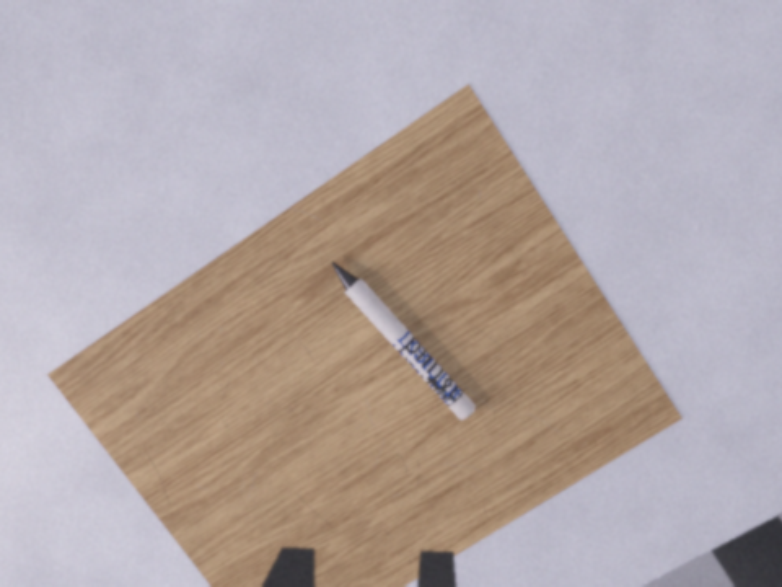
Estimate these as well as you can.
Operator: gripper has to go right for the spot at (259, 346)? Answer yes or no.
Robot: No.
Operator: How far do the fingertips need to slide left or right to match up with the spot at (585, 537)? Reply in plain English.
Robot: Should be 103 mm to the right.
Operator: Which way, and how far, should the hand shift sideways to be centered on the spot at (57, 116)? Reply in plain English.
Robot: 220 mm to the left, roughly.
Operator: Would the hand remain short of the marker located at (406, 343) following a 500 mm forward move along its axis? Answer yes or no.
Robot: No.
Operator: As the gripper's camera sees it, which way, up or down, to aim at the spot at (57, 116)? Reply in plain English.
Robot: It's up.
